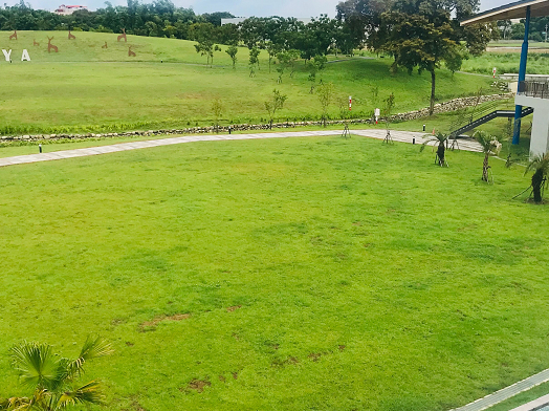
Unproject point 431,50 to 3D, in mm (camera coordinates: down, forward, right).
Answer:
(-12536, 56489, 12765)

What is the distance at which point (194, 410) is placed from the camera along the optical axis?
37.0 feet

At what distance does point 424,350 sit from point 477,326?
5.80 feet

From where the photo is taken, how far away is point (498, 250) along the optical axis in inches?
775

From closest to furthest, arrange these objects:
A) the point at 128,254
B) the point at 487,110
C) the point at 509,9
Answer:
the point at 128,254
the point at 509,9
the point at 487,110

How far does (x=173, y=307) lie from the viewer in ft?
50.8

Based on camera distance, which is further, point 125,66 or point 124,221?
point 125,66

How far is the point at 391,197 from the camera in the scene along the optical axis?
85.3 ft

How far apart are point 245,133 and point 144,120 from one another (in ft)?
31.3

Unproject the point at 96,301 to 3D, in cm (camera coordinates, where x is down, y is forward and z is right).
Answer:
(223, 1589, -411)

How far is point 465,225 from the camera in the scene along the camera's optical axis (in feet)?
72.7

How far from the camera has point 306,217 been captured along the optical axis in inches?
912

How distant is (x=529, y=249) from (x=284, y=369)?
1029 cm

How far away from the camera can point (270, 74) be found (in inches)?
2677

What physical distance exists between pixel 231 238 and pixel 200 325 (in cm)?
630

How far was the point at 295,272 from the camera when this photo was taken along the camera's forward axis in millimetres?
17792

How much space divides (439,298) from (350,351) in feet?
11.9

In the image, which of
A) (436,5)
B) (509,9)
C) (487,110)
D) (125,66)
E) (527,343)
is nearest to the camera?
(527,343)

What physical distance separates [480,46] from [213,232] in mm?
47323

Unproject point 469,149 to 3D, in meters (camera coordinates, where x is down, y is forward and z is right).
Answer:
(-3.12, 38.44, 10.94)

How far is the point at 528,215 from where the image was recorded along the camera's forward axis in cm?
2358

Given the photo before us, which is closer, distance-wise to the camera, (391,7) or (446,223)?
(446,223)

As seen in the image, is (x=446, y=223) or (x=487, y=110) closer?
(x=446, y=223)
